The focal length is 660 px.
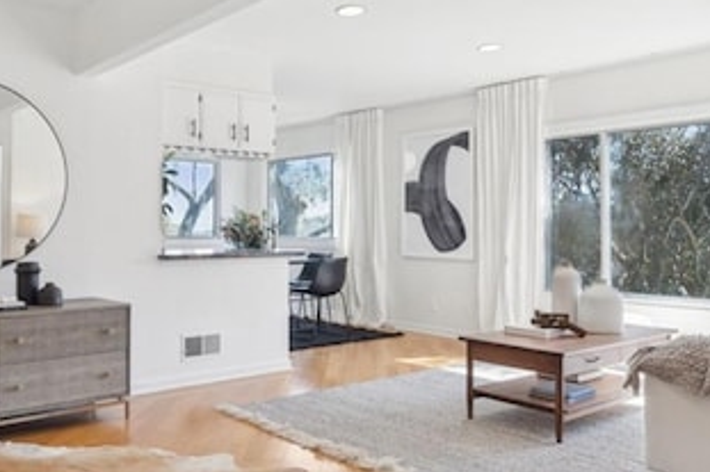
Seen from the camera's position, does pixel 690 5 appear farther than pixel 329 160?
No

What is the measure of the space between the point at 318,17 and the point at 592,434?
282 centimetres

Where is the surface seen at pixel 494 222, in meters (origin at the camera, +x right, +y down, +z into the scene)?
(1.22, -0.13, 6.33)

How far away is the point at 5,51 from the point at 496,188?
4342mm

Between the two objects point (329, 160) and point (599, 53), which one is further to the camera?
point (329, 160)

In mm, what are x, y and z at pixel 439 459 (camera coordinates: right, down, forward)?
(368, 1042, 3176)

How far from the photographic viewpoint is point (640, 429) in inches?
148

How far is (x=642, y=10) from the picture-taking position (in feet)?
14.0

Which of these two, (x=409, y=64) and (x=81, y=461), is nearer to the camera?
(x=81, y=461)

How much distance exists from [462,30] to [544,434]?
2.57 metres

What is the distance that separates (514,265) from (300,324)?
7.92ft

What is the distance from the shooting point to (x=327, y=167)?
8096 mm

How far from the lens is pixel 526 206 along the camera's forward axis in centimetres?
609

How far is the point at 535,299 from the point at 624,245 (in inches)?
32.7

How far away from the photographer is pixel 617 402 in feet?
13.5

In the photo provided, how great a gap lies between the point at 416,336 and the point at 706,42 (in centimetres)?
345

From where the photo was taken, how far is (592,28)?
4.61m

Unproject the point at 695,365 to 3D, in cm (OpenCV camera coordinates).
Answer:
(117, 46, 256)

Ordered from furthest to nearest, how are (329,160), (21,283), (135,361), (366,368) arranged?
1. (329,160)
2. (366,368)
3. (135,361)
4. (21,283)

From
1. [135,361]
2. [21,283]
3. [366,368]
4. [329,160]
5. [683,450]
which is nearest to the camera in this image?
[683,450]

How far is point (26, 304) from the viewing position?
3373 mm

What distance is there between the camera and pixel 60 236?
375 cm

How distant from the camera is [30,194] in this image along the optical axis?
3603 millimetres
